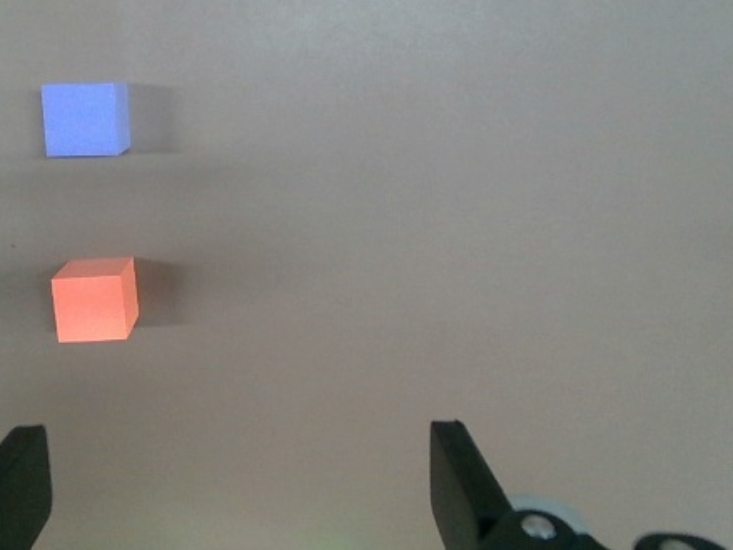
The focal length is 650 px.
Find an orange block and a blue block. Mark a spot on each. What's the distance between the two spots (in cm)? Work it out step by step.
Orange block: at (96, 291), depth ≈ 57.0 cm
Blue block: at (87, 116), depth ≈ 53.9 cm
Offset in the image plane ≈ 15.1 cm
Depth offset = 57.0 − 53.9 = 3.1 cm
Distance = √(offset in the image plane² + depth offset²) = √(15.1² + 3.1²) = 15.4 cm
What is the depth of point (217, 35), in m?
0.58
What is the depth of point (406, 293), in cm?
64.0
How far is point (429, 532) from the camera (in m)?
0.70
